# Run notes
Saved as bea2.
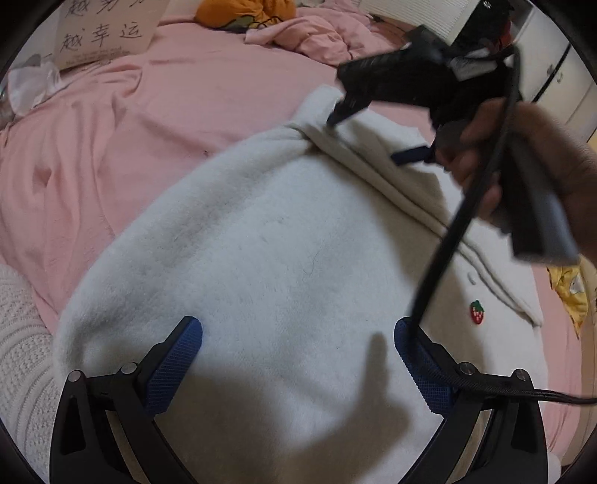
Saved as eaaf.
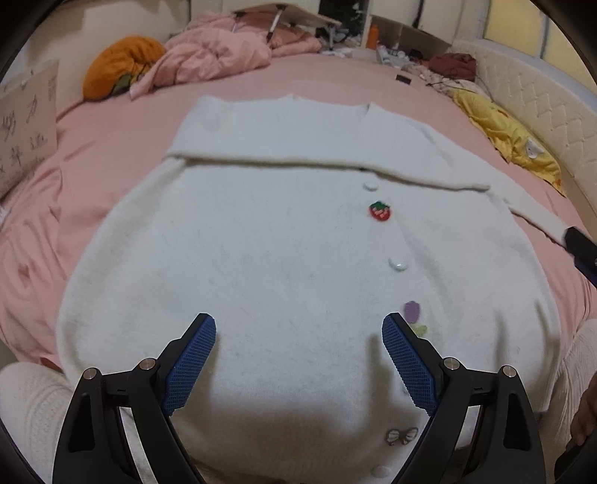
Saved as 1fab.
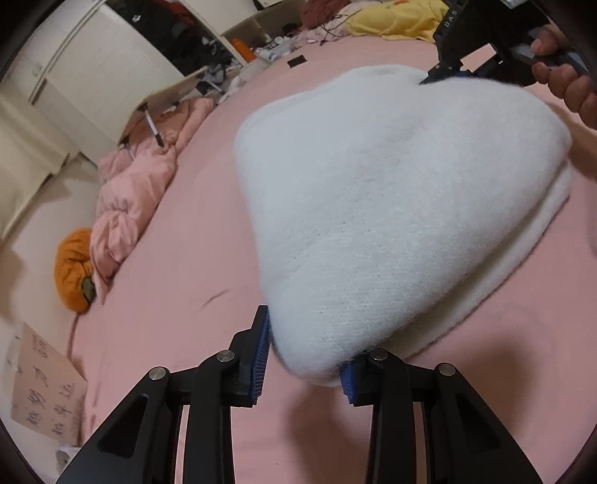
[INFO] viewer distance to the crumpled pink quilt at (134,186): 49.1 cm.
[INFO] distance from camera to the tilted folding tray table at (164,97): 78.4 cm.
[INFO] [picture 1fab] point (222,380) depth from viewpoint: 6.4 cm.
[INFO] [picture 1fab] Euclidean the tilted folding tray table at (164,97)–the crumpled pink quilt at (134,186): 68.3 cm.
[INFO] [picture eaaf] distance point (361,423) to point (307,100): 47.4 cm.
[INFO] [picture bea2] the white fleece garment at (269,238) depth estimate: 12.4 cm.
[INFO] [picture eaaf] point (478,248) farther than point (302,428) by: 8.7 cm.
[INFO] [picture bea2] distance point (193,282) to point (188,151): 9.6 cm.
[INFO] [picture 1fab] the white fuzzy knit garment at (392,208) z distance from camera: 7.7 cm.
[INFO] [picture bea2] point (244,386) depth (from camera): 8.7 cm.
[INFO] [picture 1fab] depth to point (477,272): 8.9 cm.
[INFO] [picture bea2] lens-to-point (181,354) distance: 7.6 cm.
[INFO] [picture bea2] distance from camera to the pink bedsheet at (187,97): 18.6 cm.
